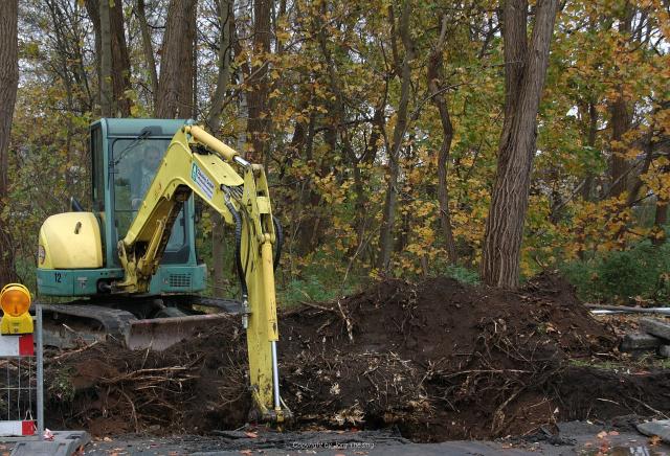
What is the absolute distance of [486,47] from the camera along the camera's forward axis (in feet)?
124

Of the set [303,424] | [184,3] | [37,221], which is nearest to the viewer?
[303,424]

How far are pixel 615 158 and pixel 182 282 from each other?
2544cm

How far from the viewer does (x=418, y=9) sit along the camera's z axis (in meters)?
33.2

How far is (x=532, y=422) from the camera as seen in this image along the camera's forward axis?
14314 millimetres

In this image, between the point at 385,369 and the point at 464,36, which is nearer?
the point at 385,369

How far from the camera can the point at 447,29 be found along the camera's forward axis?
33951 mm

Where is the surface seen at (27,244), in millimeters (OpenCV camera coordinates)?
(-6678, 353, 34643)

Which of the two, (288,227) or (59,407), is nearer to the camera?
(59,407)

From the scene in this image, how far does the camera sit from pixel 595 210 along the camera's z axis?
123 feet

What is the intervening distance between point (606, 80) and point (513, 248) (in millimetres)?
12612

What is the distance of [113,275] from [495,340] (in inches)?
220

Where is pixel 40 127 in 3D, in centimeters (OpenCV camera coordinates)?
(-948, -325, 5127)

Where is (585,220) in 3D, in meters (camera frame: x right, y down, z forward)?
(5.97, -0.19, 37.98)

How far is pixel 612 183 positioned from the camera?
41529 mm

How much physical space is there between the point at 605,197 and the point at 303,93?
10.4m

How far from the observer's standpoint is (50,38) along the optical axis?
50039 mm

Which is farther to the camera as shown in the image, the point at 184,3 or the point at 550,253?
the point at 550,253

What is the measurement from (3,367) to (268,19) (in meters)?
22.5

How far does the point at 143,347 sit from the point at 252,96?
20226 millimetres

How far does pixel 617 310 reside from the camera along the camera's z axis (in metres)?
21.7

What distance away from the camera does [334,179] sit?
37048 mm

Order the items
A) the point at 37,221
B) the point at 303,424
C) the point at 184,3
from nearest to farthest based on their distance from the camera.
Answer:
the point at 303,424 → the point at 184,3 → the point at 37,221
